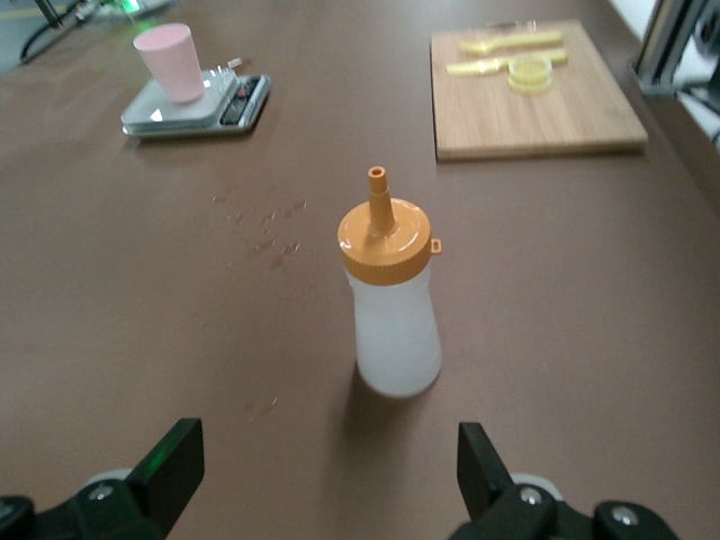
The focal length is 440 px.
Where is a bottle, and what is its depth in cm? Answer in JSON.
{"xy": [386, 242], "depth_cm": 23.9}
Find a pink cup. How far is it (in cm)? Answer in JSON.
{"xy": [165, 47], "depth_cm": 56.0}
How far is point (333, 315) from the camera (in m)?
0.410
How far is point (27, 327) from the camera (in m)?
0.443
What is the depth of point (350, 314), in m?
0.409
